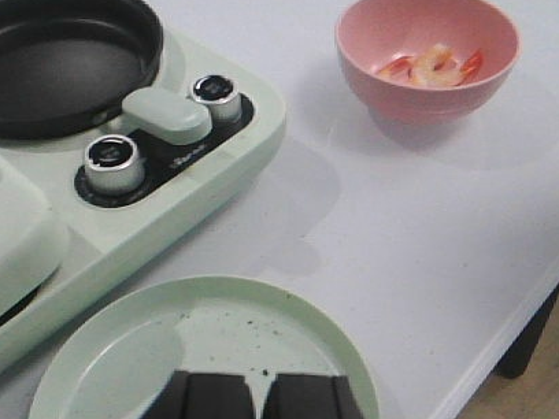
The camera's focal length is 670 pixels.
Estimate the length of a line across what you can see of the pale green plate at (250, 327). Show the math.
Real span ≈ 17.7 cm
Opposite edges: (31, 407), (349, 341)
Span in pixels = sqrt((349 - 31)^2 + (407 - 341)^2) = 325 px
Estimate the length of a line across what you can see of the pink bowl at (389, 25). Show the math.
Real span ≈ 13.1 cm
Opposite edges: (340, 61), (518, 46)
Span in pixels = sqrt((518 - 340)^2 + (61 - 46)^2) = 179 px
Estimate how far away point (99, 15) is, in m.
0.516
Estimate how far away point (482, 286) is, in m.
0.427
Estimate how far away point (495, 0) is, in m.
0.630
